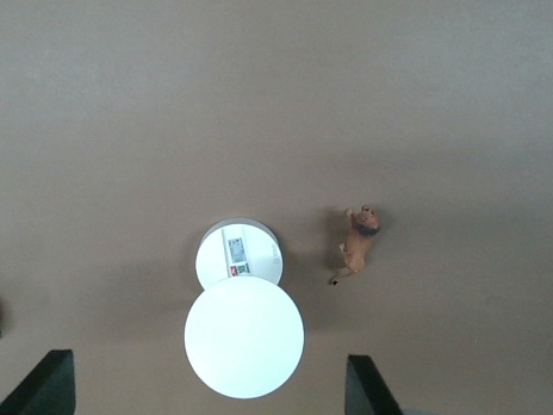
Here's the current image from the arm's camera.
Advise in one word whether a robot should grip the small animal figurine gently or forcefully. Gently
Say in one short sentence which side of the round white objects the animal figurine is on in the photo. The animal figurine is to the right of the round white objects.
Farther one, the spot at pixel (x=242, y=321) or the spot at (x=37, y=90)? the spot at (x=37, y=90)
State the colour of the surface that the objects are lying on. The surface is greyish brown.
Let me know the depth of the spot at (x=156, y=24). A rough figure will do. 58 cm
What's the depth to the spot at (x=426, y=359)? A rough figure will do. 71 cm
